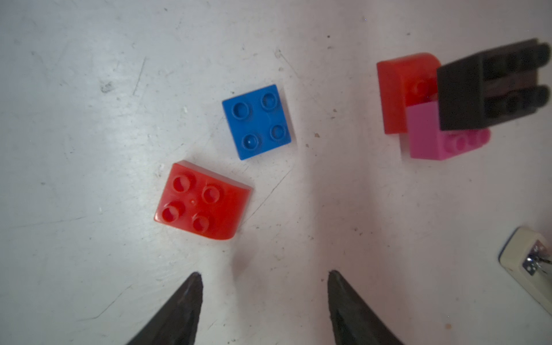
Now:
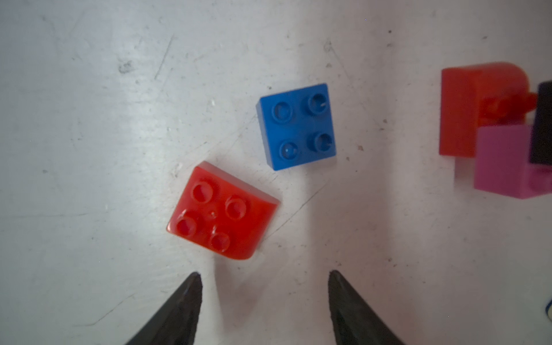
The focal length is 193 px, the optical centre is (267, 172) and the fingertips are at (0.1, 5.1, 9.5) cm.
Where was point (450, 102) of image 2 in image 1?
[385, 89]
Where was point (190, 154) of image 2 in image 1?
[170, 155]
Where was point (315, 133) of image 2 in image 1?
[270, 125]
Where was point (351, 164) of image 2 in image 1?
[310, 150]
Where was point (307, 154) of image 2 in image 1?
[266, 143]
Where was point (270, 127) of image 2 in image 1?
[233, 124]
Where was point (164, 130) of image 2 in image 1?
[145, 137]
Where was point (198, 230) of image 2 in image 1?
[180, 215]
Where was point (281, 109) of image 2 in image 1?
[240, 109]
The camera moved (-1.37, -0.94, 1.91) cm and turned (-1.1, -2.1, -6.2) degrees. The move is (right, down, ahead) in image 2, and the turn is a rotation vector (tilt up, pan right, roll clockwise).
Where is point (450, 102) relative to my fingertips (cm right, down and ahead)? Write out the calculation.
Same point in image 1: (385, 89)
Lens distortion: small
Corrected for the turn = (385, 89) rotated by (1.1, 2.1, 6.2) degrees = (405, 97)
Shift in x = 405 - 450 = -45 px
Pixels from centre = 405 - 267 = 138 px
Depth = (focal length * move right - pixels from centre * move ahead) / shift = (193 * (-1.37) - 138 * 1.91) / (-45) = (-264.41 - 263.58) / (-45) = -527.99 / (-45) = 11.7 cm
Right of the camera ≈ 11.2 cm
Down from the camera ≈ -4.0 cm
From the fingertips = (right, down, depth) - fingertips = (11.2, -4.0, 11.7) - (0.1, 5.1, 9.5) = (11.1, -9.1, 2.2) cm
Would closing now pinch that exact spot? no
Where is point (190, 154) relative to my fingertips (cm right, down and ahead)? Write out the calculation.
Same point in image 1: (170, 155)
Lens distortion: small
Corrected for the turn = (170, 155) rotated by (1.1, 2.1, 6.2) degrees = (181, 142)
Shift in y = 142 - 154 = -12 px
Pixels from centre = 142 - 172 = -30 px
Depth = (focal length * move down - pixels from centre * move ahead) / shift = (193 * (-0.94) - (-30) * 1.91) / (-12) = (-181.42 - (-57.3)) / (-12) = -124.12 / (-12) = 10.3 cm
Right of the camera = (x - centre x) * depth / focal length = (190 - 267) * 10.3 / 193 = -4.1 cm
Down from the camera = (y - centre y) * depth / focal length = (154 - 172) * 10.3 / 193 = -1.0 cm
From the fingertips = (right, down, depth) - fingertips = (-4.1, -1.0, 10.3) - (0.1, 5.1, 9.5) = (-4.2, -6.1, 0.8) cm
Would closing now pinch that exact spot? no
